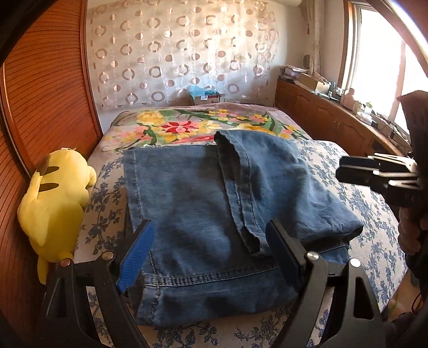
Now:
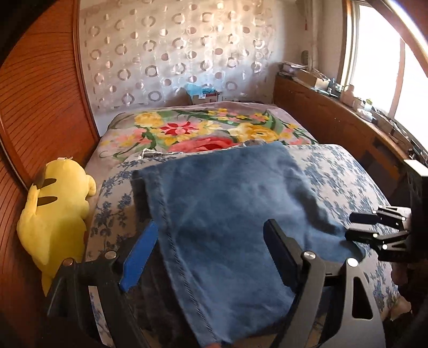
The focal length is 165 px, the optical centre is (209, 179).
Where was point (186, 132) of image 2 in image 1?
[186, 130]
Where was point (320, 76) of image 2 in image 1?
[321, 80]
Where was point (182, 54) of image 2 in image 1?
[186, 56]
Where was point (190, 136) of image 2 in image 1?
[190, 135]
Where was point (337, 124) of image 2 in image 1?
[337, 127]
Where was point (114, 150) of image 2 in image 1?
[115, 145]
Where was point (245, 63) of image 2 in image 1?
[247, 66]
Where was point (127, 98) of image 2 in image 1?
[130, 98]
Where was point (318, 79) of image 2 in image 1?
[319, 82]
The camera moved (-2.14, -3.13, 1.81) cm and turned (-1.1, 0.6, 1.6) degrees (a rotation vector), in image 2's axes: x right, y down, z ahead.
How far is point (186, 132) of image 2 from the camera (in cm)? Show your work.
Same point in image 1: (186, 130)
Lens distortion: small
Corrected for the turn = (186, 130) rotated by (1.1, -0.6, -1.6) degrees = (183, 127)
Shift in y = 127 - 132 = -5 px, too small to triangulate
Depth ≈ 92.0 cm
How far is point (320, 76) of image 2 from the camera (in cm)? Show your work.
Same point in image 1: (321, 80)
Lens distortion: too large to triangulate
Depth ≈ 122.0 cm
